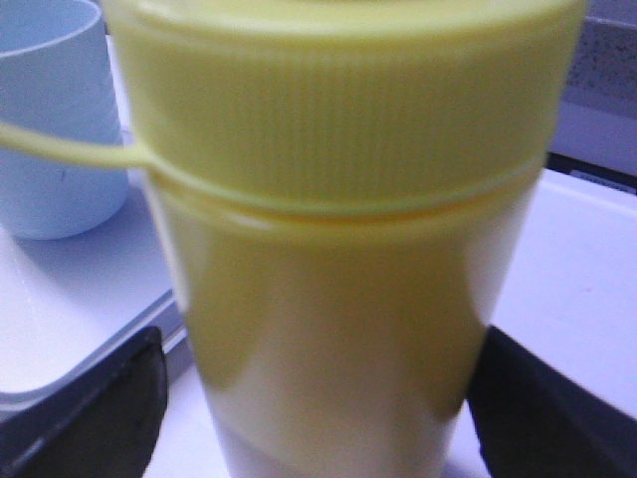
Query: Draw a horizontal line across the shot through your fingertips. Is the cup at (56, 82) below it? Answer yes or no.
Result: no
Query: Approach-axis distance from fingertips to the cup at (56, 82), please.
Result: 0.077 meters
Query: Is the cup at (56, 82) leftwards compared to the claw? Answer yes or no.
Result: yes
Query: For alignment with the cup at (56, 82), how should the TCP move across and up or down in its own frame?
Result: left: 0.092 meters, up: 0.058 meters
